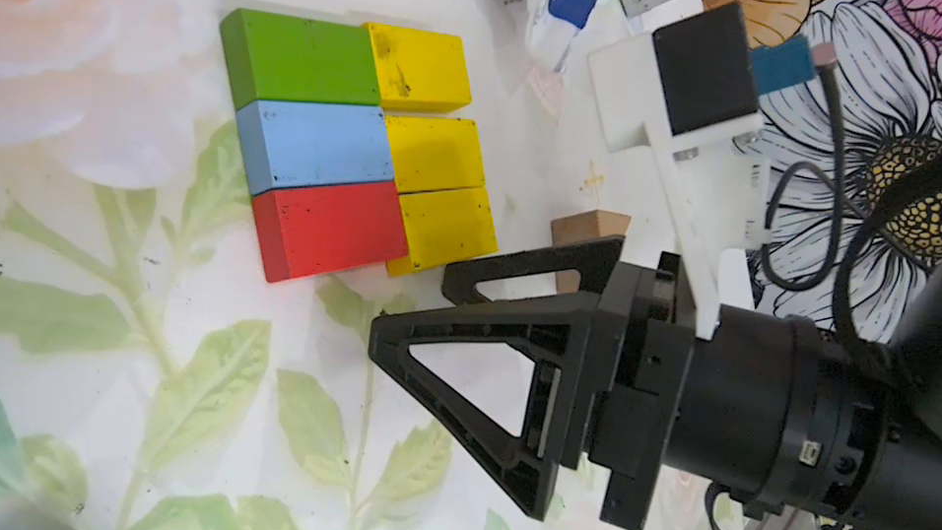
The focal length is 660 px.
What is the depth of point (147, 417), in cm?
20.6
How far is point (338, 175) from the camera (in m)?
0.25
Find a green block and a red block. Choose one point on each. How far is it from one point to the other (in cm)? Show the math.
Green block: at (297, 59), depth ≈ 24.4 cm
Red block: at (330, 228), depth ≈ 24.7 cm
Difference across the image ≈ 5.9 cm
Depth difference = 24.7 - 24.4 = 0.3 cm
Total distance = √(difference across the image² + depth difference²) = √(5.9² + 0.3²) = 5.9 cm
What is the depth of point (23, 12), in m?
0.19
